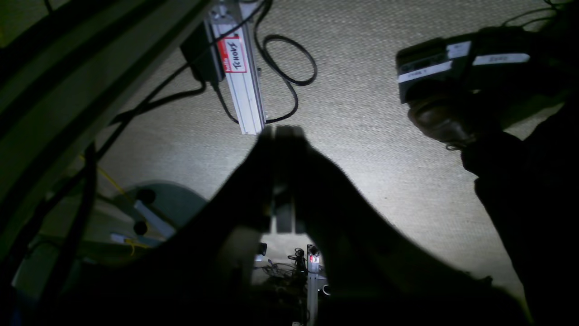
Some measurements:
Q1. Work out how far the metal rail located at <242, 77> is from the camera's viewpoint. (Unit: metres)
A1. roughly 0.615 metres

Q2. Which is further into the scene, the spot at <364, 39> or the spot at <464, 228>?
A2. the spot at <464, 228>

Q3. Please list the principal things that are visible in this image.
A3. Gripper, labelled metal bar, black cables, shoe, black object with white labels, floor

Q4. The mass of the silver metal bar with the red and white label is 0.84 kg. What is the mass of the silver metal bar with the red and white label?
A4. The mass of the silver metal bar is 0.84 kg.

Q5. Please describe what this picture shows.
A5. A dark gripper extends over a pale floor, with a silver metal bar bearing a red and white label, black cables, a dark shoe and a black object with white labels around it.

